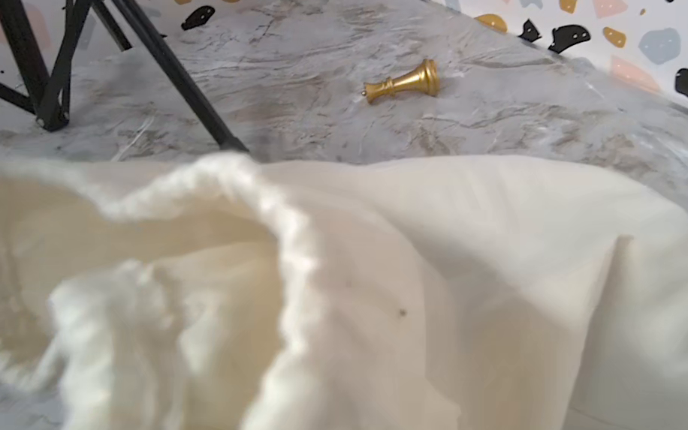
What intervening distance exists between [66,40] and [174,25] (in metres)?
0.284

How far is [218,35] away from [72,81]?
14.8 cm

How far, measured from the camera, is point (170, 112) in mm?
491

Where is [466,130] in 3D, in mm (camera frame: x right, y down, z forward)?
(104, -66, 409)

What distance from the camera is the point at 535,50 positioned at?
1.602 ft

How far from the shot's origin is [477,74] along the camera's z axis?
47.0cm

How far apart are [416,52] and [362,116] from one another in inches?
4.84

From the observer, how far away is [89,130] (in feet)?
1.593

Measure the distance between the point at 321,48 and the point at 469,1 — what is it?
0.196 m

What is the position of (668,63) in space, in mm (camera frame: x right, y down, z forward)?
(301, -132, 418)

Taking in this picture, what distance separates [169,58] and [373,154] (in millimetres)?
159

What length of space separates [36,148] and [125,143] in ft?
0.242

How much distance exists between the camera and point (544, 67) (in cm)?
46.2

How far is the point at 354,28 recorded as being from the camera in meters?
0.577

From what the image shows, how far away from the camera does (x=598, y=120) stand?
0.390 m

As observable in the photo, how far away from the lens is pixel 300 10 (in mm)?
628

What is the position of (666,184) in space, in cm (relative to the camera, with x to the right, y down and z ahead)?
(23.3, -2.1, 32.7)

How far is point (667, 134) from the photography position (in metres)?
0.364
